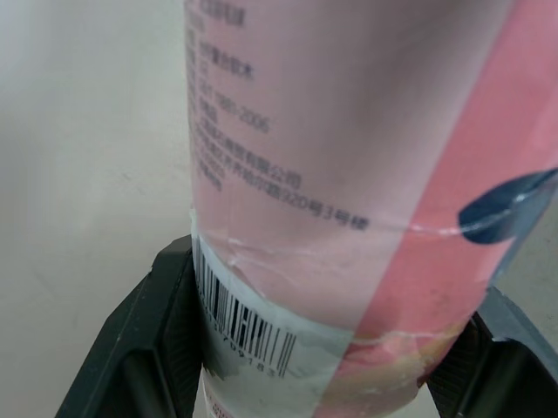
Is the camera closer to the surface at (173,321) than to the surface at (115,203)? Answer yes or no.
yes
Between the surface at (173,321) and the surface at (242,387), how far is it in cm?
1.9 centimetres
how far is it the surface at (43,267) to the surface at (115,203)
[cm]
3.0 centimetres
